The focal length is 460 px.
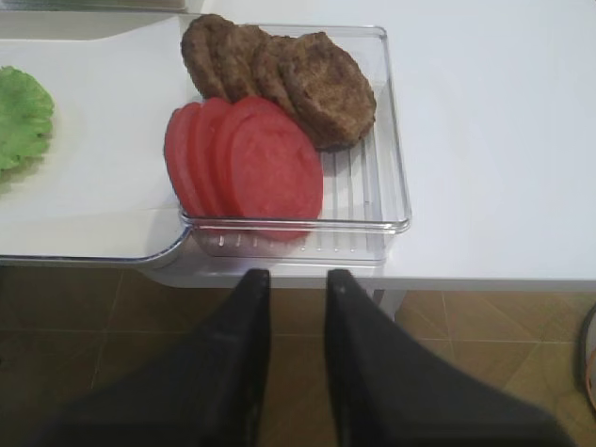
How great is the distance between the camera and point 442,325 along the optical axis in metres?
1.110

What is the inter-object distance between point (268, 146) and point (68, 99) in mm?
202

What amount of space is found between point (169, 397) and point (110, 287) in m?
1.192

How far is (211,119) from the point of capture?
0.919 ft

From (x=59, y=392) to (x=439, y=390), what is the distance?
1.148 metres

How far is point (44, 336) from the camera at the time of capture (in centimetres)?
108.8

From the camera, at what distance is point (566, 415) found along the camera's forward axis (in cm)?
100.6

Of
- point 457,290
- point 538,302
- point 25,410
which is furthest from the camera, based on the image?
point 538,302

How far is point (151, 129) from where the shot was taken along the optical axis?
36.1cm

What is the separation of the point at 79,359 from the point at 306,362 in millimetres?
512

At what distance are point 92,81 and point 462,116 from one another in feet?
1.023

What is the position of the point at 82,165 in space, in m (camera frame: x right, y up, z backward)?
(-0.159, 0.043, -0.341)

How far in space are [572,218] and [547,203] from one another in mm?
19

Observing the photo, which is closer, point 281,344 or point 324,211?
point 324,211

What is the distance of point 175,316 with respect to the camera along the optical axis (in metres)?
1.116

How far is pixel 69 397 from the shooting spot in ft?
3.328

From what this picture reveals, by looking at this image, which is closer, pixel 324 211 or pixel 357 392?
pixel 357 392

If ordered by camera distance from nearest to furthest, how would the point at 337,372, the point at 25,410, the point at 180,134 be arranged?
the point at 337,372, the point at 180,134, the point at 25,410

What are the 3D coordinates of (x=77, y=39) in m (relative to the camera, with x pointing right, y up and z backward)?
(-0.203, 0.170, -0.423)

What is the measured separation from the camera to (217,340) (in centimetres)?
8.1

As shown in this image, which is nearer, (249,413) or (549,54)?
(249,413)

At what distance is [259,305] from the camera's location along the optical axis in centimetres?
9.7

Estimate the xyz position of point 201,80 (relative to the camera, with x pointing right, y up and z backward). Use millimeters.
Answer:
(-64, 95, -303)
